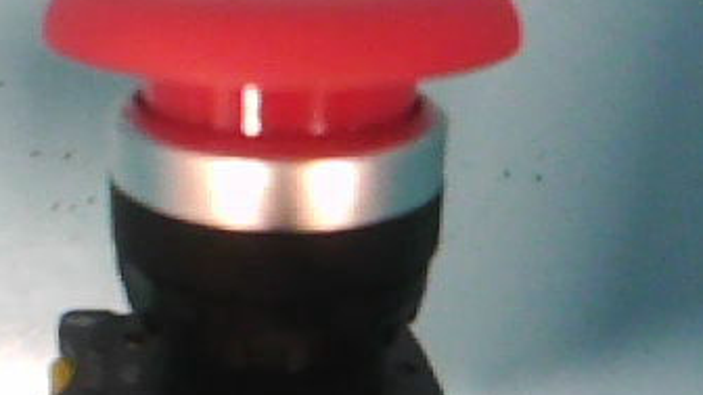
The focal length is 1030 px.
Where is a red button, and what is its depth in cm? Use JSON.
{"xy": [252, 44], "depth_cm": 7.7}
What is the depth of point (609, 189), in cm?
14.8
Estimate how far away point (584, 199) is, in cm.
14.9
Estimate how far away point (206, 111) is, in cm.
8.4
